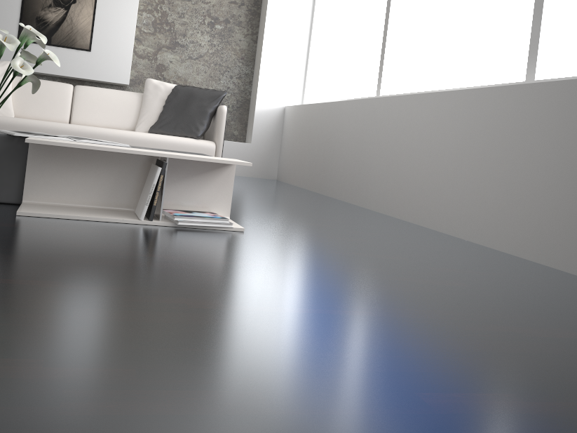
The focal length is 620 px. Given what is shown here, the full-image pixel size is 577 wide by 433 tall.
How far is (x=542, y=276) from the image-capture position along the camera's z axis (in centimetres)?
264

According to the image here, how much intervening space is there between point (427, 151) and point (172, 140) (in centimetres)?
181

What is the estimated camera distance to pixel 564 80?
2878mm

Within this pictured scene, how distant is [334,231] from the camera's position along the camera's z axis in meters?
3.25

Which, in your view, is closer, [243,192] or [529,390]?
[529,390]

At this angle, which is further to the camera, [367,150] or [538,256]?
[367,150]

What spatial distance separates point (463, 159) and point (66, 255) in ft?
8.11

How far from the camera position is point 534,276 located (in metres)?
2.60

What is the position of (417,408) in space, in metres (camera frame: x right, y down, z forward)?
(0.21, 0.32, 1.09)

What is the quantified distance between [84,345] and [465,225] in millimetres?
2791

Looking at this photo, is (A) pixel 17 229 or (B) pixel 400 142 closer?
(A) pixel 17 229

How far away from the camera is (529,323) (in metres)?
1.78

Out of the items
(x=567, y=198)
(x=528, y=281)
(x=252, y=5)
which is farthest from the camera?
(x=252, y=5)

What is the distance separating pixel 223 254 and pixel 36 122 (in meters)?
2.56

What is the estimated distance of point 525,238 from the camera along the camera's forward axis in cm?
310

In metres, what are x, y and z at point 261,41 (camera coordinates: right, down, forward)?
(-0.31, -2.04, 7.02)

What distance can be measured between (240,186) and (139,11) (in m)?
2.69

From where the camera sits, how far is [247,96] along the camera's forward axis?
23.9ft

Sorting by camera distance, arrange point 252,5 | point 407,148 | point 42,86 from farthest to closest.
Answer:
point 252,5 → point 42,86 → point 407,148

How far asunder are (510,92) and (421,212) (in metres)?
1.07

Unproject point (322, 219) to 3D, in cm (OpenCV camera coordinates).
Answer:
(20, 1, 373)

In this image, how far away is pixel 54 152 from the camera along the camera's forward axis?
2767 mm

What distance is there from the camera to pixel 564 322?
6.08 ft
